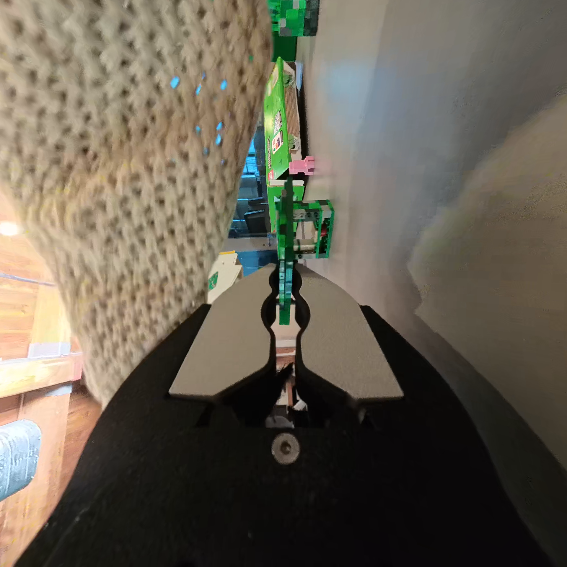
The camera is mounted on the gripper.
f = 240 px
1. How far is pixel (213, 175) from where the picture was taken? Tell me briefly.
Roughly 93 mm from the viewpoint.
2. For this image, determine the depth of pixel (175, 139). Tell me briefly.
Roughly 80 mm from the viewpoint.
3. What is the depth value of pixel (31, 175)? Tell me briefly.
Approximately 79 mm.
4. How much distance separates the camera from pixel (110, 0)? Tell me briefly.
I'd estimate 61 mm.
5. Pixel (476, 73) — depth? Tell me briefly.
77 mm, roughly.
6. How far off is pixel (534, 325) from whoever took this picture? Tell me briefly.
Estimated at 63 mm.
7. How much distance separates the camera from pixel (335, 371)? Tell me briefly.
70 mm, roughly.
